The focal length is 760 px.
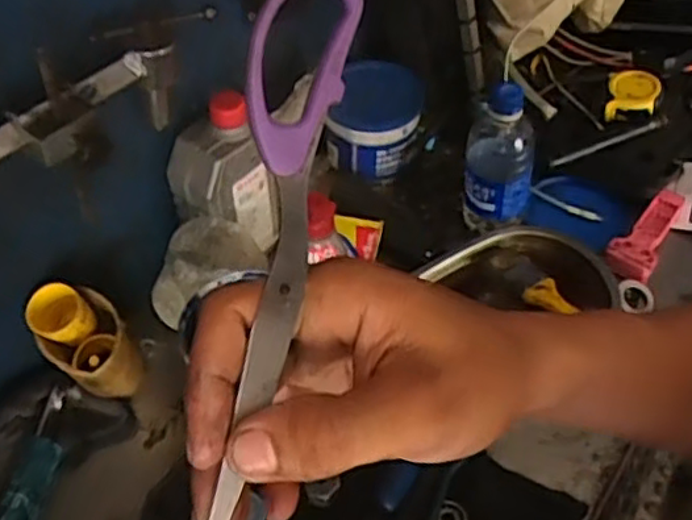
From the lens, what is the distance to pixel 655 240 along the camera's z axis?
717mm

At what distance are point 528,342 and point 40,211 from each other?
41.5 centimetres

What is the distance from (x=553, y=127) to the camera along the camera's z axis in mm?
784

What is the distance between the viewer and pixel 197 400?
0.240m

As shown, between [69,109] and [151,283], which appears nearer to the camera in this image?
[69,109]

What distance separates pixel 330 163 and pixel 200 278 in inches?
9.66

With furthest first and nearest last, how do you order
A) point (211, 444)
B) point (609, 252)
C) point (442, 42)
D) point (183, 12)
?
1. point (442, 42)
2. point (609, 252)
3. point (183, 12)
4. point (211, 444)

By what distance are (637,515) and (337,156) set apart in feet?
1.533

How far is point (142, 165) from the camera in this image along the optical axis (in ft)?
2.024

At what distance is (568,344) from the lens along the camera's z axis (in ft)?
0.982

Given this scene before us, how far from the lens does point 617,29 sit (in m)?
0.841

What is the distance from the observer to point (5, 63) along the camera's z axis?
0.492 metres

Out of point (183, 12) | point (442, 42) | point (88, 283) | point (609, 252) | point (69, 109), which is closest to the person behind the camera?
point (69, 109)

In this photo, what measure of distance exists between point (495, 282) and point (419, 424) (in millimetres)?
469

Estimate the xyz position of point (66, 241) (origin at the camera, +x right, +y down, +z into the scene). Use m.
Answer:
(-0.216, -0.015, 0.595)

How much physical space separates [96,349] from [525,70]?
535 mm

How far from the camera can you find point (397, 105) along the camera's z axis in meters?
0.810

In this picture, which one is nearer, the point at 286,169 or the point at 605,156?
the point at 286,169

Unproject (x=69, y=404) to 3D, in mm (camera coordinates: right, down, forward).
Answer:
(-223, 116, 628)

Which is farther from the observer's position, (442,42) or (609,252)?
(442,42)

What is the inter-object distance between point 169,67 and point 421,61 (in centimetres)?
40.7

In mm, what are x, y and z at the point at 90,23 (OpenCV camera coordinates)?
(-173, -160, 511)

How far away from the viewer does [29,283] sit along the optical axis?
0.593 metres
